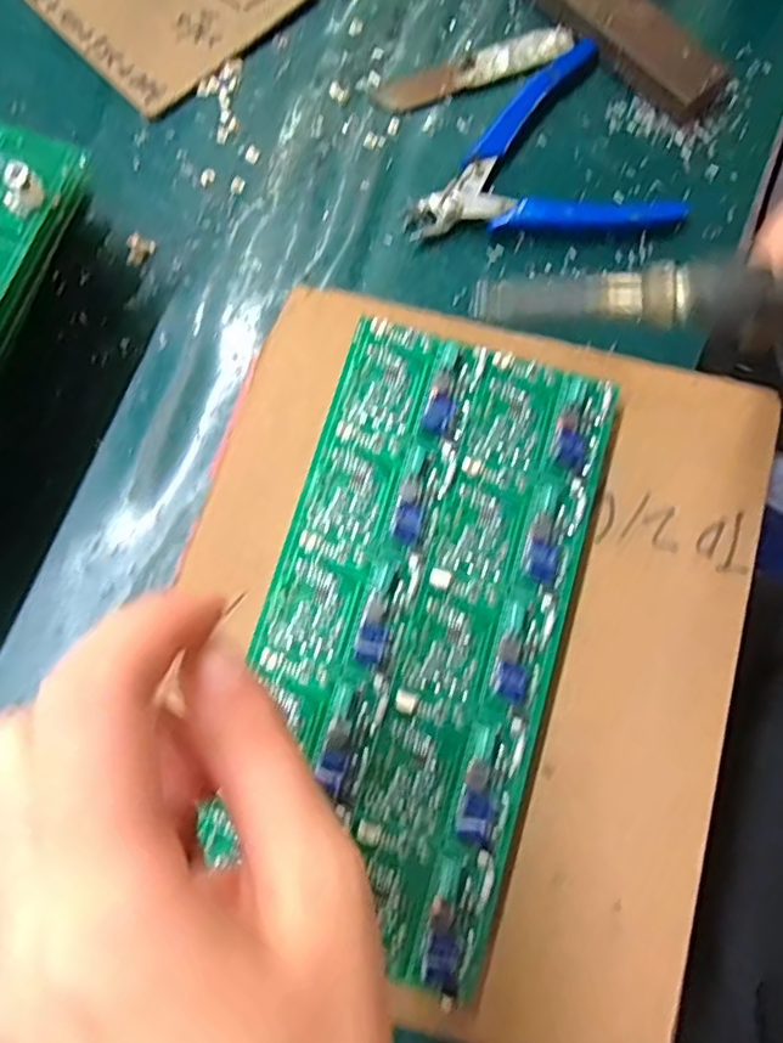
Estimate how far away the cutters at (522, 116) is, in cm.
32.6
